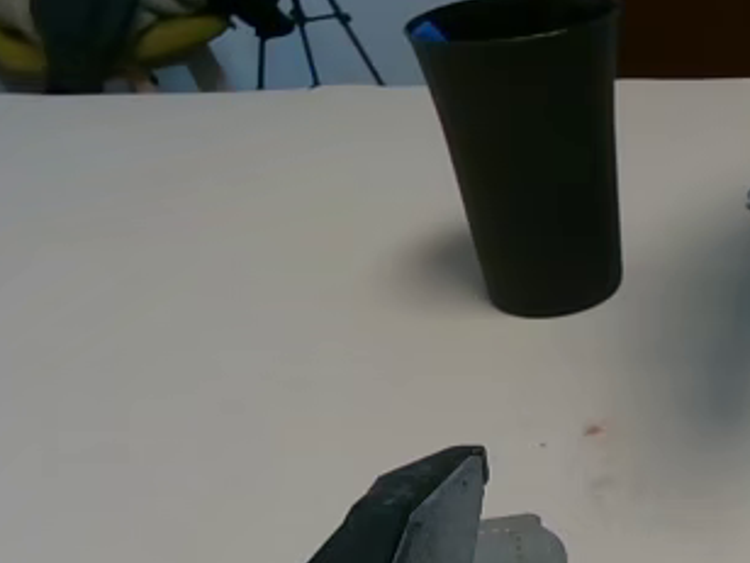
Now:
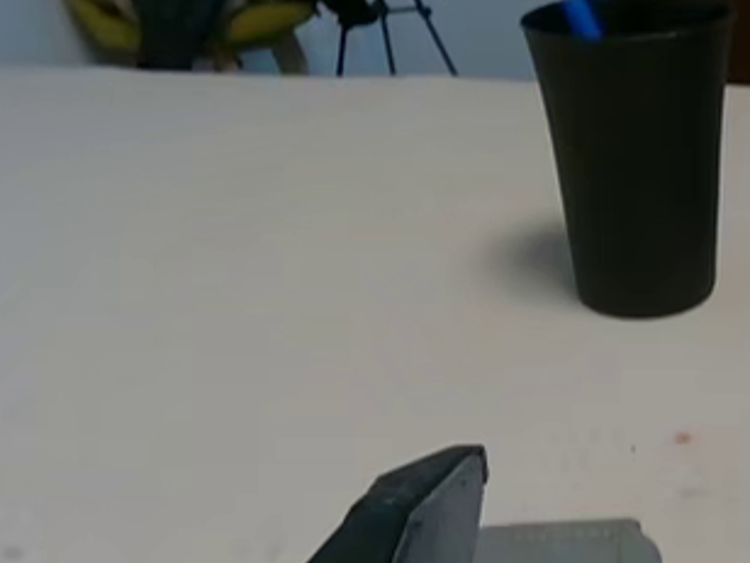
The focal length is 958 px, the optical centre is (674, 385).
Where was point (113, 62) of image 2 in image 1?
[19, 87]
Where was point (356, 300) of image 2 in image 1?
[267, 317]
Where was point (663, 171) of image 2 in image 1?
[559, 169]
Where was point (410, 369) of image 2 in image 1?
[321, 381]
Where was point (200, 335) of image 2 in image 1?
[108, 361]
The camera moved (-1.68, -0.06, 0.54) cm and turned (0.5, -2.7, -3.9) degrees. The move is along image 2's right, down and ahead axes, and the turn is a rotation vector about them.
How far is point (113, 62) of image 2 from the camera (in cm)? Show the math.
In image 1: (19, 87)
Lens distortion: too large to triangulate
Depth by eye ~ 162.2 cm
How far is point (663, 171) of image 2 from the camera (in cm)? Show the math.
In image 1: (559, 169)
Lens distortion: small
Without the rotation = (559, 169) rotated by (-0.5, 2.7, 3.9) degrees = (619, 173)
Shift in x = 619 - 663 = -44 px
Pixels from centre = 619 - 674 = -55 px
Depth = (focal length * move right - pixels from centre * move ahead) / shift = (958 * (-1.68) - (-55) * 0.54) / (-44) = (-1609.44 - (-29.7)) / (-44) = -1579.74 / (-44) = 35.9 cm
